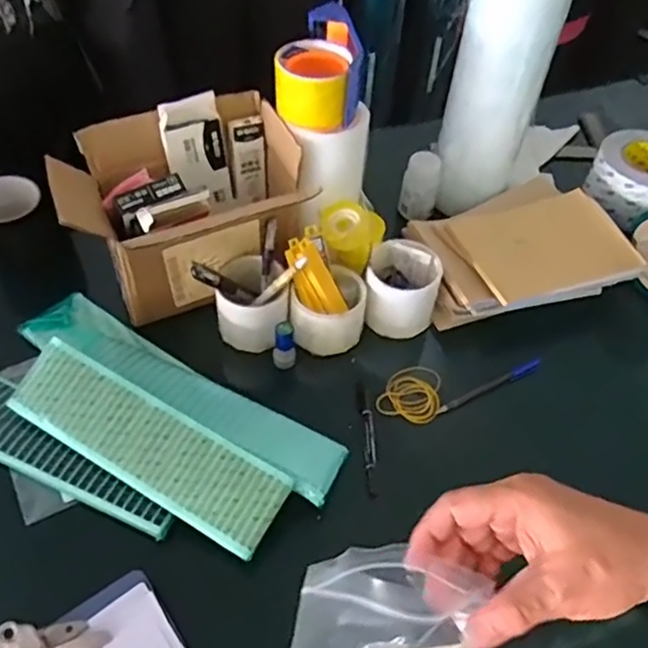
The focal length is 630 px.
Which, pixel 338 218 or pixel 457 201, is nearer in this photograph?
pixel 338 218

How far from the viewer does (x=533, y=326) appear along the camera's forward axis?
0.886 m

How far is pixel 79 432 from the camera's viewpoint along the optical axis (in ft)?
2.002

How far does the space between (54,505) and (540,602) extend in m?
0.453

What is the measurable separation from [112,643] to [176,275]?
1.211 feet

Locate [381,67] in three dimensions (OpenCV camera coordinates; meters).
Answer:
(0.149, -0.662, 1.642)

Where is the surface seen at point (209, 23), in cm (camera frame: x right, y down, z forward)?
(-25.8, -67.4, 142.4)

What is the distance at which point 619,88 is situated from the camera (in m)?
1.099

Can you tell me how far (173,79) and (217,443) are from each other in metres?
1.046

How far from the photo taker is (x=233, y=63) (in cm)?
146.9

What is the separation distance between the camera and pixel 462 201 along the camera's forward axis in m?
0.876

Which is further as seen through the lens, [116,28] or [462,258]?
[116,28]

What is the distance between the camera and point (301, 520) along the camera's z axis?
1.975 ft

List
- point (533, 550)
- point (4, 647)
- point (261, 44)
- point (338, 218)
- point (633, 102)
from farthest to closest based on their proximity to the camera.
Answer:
1. point (261, 44)
2. point (633, 102)
3. point (338, 218)
4. point (4, 647)
5. point (533, 550)

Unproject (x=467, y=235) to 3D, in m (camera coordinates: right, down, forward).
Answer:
(0.177, -0.110, 0.787)

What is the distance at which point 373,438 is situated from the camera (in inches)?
25.94

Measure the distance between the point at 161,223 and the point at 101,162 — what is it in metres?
0.112

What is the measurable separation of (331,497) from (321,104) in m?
0.399

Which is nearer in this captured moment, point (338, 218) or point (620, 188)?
point (338, 218)

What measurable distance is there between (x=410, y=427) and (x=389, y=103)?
4.131ft

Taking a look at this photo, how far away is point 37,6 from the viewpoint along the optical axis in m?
1.105

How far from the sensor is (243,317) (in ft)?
2.291

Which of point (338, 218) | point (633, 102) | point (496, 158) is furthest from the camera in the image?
point (633, 102)
